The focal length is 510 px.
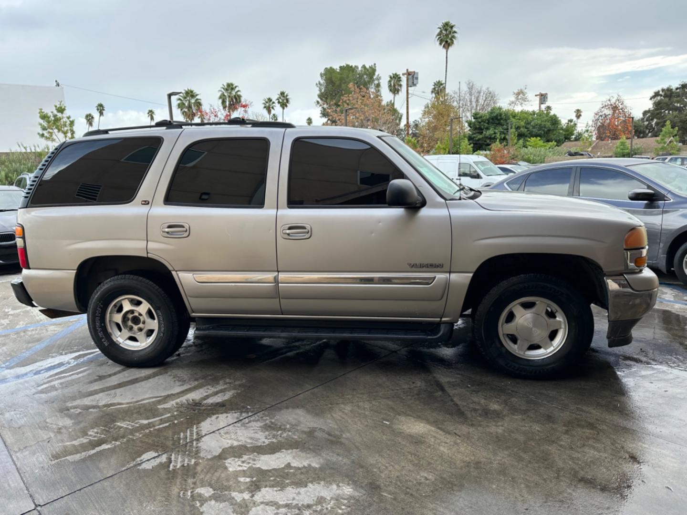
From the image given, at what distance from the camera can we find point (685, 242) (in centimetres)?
646

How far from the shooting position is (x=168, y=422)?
3486 millimetres

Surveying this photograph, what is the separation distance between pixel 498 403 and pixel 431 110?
139 ft

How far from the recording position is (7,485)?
284 centimetres

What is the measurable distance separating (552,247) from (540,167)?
4.31 meters

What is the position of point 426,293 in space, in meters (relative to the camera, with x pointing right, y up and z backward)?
(0.63, -0.28, -3.87)

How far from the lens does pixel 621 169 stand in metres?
6.82

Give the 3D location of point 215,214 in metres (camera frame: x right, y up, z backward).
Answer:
(-1.02, 0.34, -4.04)

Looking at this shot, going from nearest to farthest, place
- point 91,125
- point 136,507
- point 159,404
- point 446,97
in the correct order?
point 136,507, point 159,404, point 446,97, point 91,125

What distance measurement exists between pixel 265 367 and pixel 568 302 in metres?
2.51

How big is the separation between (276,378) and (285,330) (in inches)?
16.1

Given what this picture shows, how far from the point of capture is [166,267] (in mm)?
4219

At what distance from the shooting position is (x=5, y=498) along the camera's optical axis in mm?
2732

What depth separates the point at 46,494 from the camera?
2742 mm

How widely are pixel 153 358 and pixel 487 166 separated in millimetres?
15273

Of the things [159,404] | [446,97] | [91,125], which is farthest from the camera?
[91,125]

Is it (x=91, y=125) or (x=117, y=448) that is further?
(x=91, y=125)

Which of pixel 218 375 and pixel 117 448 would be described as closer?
pixel 117 448

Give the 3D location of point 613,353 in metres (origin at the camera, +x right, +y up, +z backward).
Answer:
(2.41, -0.86, -4.51)

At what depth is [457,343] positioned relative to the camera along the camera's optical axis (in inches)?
157

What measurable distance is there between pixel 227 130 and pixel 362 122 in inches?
1657

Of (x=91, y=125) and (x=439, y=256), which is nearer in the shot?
(x=439, y=256)

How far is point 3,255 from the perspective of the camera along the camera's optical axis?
29.0 ft
